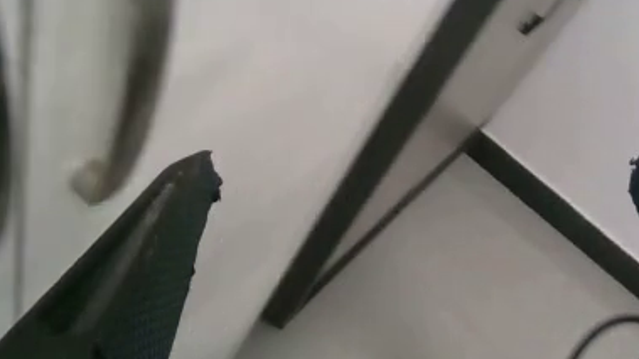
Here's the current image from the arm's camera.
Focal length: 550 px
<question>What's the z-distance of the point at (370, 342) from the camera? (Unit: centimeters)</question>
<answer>Roughly 90.6 cm from the viewpoint.</answer>
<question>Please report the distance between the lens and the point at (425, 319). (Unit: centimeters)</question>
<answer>The depth is 98.0 cm.</answer>
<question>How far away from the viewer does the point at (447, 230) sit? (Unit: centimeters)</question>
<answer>The point at (447, 230) sits about 114.0 cm away.</answer>
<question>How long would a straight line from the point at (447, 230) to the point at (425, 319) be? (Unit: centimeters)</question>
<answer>Estimated: 23.1 cm.</answer>
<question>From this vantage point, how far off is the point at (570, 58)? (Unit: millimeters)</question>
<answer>About 1078 mm from the camera.</answer>
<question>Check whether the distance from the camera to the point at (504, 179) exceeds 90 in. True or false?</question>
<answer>False</answer>
